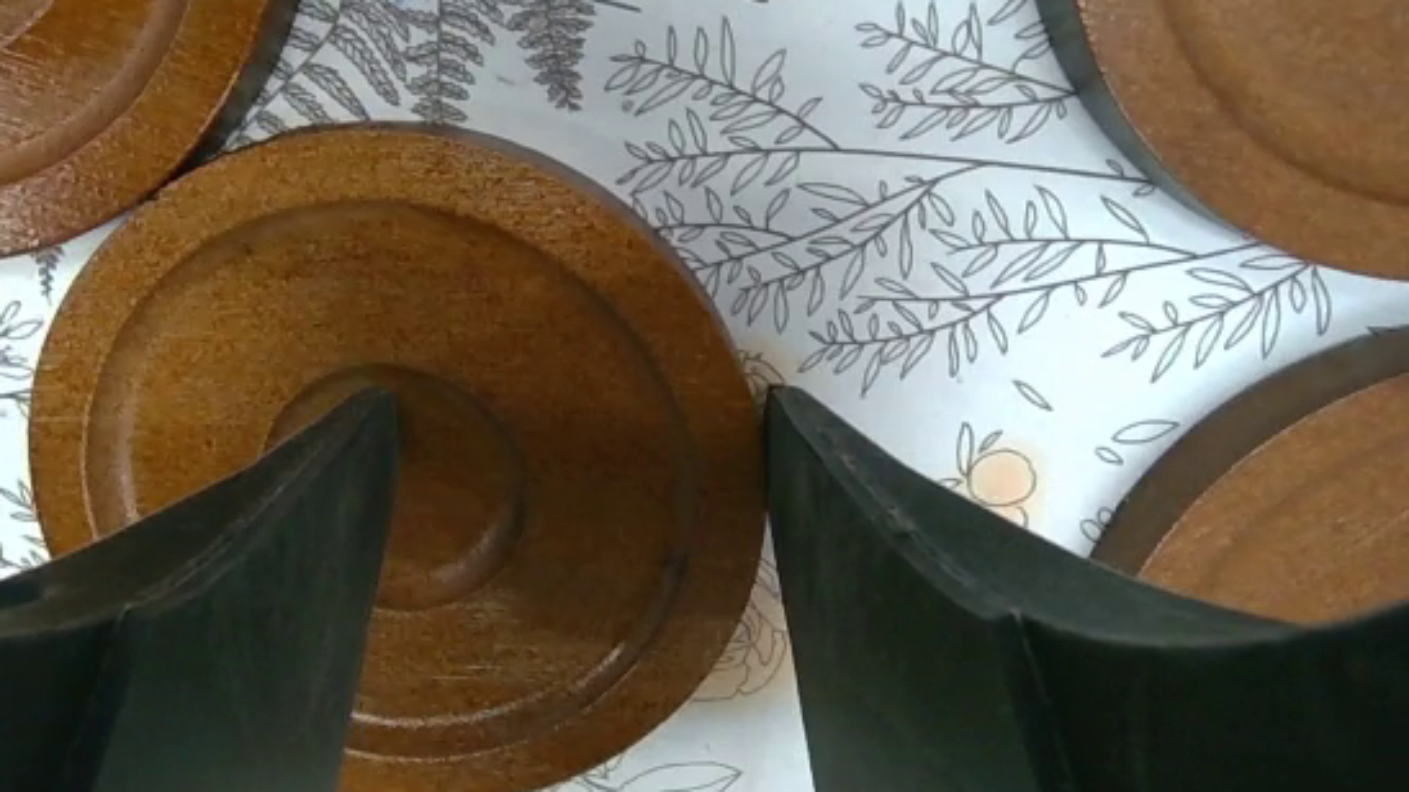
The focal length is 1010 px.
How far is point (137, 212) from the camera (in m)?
0.139
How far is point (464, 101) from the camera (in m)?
0.143
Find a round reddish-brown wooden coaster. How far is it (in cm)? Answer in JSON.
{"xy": [510, 271], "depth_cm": 13.9}
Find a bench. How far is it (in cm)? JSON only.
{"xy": [793, 39], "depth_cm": 13.8}
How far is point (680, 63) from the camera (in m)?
0.139
